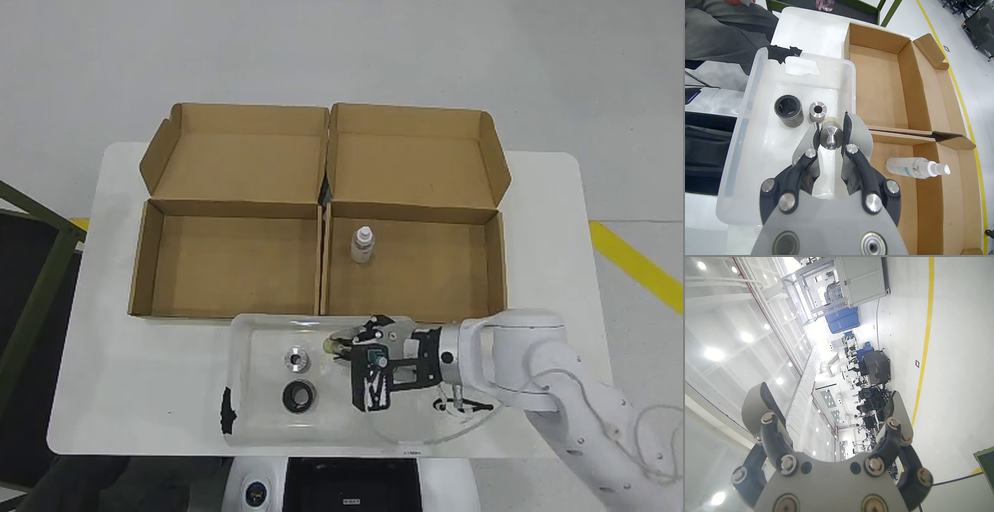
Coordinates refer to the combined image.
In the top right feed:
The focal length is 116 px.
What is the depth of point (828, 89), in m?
0.329
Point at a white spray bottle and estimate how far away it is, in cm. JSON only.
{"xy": [914, 167], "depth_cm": 21.2}
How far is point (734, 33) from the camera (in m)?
0.364
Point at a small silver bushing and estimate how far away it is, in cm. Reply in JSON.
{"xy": [817, 112], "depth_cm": 26.7}
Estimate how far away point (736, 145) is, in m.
0.171
